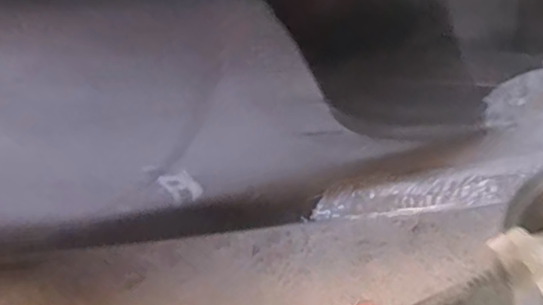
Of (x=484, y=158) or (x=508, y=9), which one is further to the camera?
(x=484, y=158)

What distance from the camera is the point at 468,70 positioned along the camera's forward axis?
0.319 m

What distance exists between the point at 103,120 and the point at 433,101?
207 mm

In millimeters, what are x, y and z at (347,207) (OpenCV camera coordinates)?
(81, 58, 561)

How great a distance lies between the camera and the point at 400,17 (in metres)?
0.276

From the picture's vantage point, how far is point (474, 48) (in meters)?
0.296

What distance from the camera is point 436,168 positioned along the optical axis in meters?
0.498

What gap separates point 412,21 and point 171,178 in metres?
0.239

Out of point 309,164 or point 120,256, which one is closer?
point 309,164

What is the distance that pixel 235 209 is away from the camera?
538mm

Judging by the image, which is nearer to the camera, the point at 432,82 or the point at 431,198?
the point at 432,82

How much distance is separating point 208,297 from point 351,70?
2.158 feet

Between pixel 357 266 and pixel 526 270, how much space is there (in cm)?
60.9

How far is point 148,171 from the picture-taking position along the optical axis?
0.419 m

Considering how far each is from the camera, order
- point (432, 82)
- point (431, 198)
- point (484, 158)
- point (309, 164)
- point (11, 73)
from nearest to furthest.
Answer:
point (11, 73) < point (432, 82) < point (309, 164) < point (484, 158) < point (431, 198)

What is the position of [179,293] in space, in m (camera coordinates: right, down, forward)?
(-0.143, 0.227, 0.892)

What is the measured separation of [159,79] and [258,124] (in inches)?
2.91

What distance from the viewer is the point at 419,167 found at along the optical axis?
483mm

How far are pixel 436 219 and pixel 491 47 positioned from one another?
646mm

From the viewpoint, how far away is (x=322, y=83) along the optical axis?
322 mm

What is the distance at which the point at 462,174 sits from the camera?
528 millimetres

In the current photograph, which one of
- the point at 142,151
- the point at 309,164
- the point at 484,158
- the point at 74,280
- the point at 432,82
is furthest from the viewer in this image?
the point at 74,280

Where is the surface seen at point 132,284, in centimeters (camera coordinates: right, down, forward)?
(-21.4, 21.2, 89.4)
